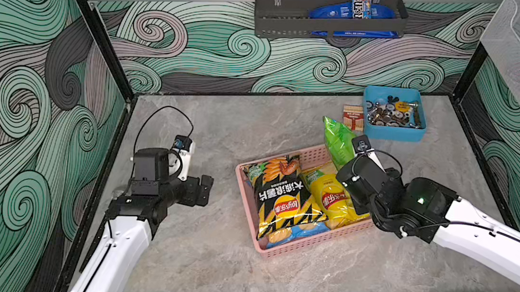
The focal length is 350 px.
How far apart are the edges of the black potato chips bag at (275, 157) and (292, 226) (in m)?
0.182
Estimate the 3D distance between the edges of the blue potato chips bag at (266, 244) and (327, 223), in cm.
16.1
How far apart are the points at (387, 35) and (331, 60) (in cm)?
29.8
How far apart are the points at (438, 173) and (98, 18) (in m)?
1.114
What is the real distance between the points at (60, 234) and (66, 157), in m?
0.200
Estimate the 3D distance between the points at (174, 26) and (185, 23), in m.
0.039
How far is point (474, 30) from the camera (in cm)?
107.8
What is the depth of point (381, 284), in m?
0.831
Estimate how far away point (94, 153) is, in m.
1.062
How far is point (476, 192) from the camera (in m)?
0.988
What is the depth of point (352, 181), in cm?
55.2
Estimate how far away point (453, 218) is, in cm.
47.5
